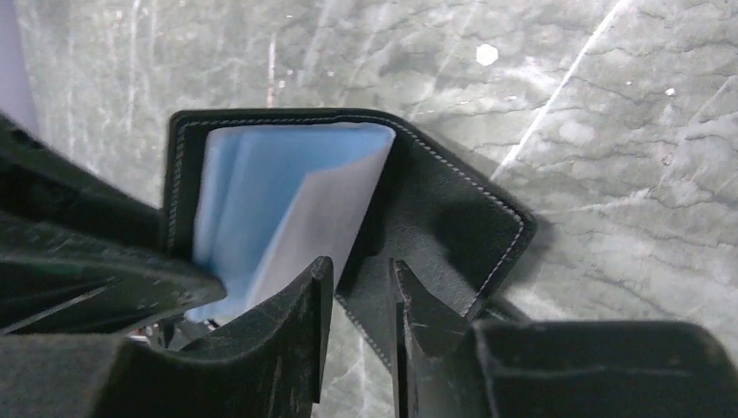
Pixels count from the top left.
- Estimate depth: the spot at pixel (361,132).
- It's about 6.2 inches away.
- What depth does the camera see the spot at pixel (0,33) at?
- The depth is 20.4 inches.
- Looking from the camera, how much further away is the spot at pixel (288,151) than the spot at pixel (735,136)?
- Something like 1.6 inches.
- distance from camera to the spot at pixel (633,163)?
- Its depth is about 4.7 inches.
- Of the spot at pixel (150,145) and the spot at pixel (306,9), which has the smaller depth?
- The spot at pixel (306,9), I think.
- Please give distance of the spot at pixel (633,163) from the spot at pixel (735,136).
- About 0.9 inches.
- In the actual world, the spot at pixel (361,132) is how far from the spot at pixel (288,151)?
- approx 1.1 inches
- How far is the spot at pixel (150,145) to the spot at pixel (0,33)?
- About 14.5 inches.
